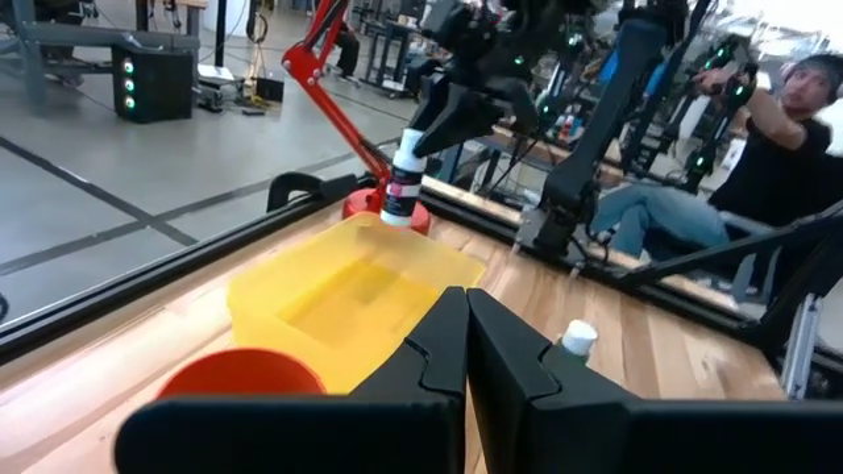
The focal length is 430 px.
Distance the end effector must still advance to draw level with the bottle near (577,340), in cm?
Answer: 26.6
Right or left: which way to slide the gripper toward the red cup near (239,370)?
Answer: left
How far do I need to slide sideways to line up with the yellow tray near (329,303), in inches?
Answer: 4.8 to the left
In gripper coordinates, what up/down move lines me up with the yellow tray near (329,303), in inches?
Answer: 7.2 down
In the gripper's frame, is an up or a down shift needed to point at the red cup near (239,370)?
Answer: down
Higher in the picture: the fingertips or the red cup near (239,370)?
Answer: the fingertips
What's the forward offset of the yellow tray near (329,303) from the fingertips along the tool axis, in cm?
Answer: 34.8
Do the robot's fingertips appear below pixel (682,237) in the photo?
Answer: yes
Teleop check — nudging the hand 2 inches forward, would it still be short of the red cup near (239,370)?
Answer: yes
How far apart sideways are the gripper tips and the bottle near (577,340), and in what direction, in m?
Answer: 0.140 to the right
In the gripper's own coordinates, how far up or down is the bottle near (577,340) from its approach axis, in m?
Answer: 0.180 down
